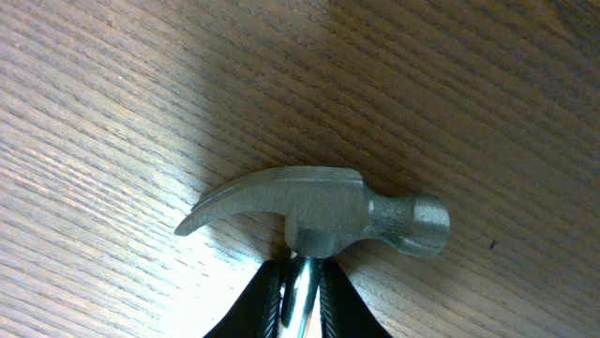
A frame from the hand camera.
Operator: How far back from the lens is pixel (507, 306)? (in cm) Roughly is fine.
Robot: Approx. 10 cm.
Operator: Estimate the camera's range to pixel (132, 122). (in cm) Roughly is fine.
Robot: Approx. 9 cm.
Operator: Along the viewing direction, how far away is pixel (561, 34)? (in cm) Roughly is fine.
Robot: Approx. 7 cm.
Operator: Pixel (441, 17) is how far from the camera? (in cm) Roughly is fine.
Robot: Approx. 7 cm.
Operator: Pixel (458, 322) nearer to the lens than pixel (82, 37)?
Robot: No.
Operator: How far back from the lens is pixel (541, 164)? (in cm) Roughly is fine.
Robot: Approx. 8 cm.
